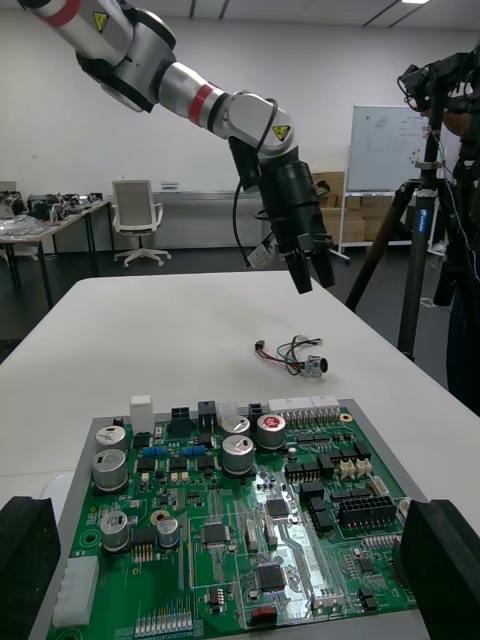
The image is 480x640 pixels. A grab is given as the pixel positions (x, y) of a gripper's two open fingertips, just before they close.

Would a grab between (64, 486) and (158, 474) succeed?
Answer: Yes

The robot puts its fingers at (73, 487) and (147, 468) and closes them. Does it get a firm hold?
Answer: Yes

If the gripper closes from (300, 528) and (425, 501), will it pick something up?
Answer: Yes

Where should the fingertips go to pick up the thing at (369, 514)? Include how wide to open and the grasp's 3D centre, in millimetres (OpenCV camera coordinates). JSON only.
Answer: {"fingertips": [[353, 490], [380, 541]], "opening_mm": 31, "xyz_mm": [66, 97, 195]}

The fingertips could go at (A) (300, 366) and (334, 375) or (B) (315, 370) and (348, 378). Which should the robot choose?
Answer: A

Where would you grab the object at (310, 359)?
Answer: [[302, 367], [331, 375]]

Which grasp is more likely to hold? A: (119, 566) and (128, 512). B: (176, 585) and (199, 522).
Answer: A

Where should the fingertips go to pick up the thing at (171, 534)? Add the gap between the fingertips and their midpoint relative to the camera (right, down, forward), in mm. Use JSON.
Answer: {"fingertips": [[119, 569], [152, 511]], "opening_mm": 32, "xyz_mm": [-45, 101, 182]}

